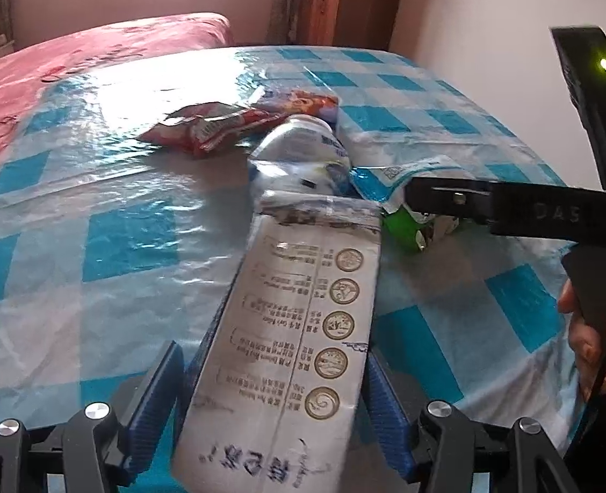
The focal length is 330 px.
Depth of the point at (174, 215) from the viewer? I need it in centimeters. Roughly 18.7 centimeters.
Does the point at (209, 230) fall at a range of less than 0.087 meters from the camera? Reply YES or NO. NO
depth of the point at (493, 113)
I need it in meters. I'd say 0.858 meters.
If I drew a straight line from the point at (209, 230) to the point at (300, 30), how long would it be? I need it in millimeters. Just about 2286 millimeters.
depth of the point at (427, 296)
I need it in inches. The depth is 6.7 inches.
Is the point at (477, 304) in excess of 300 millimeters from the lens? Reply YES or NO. NO
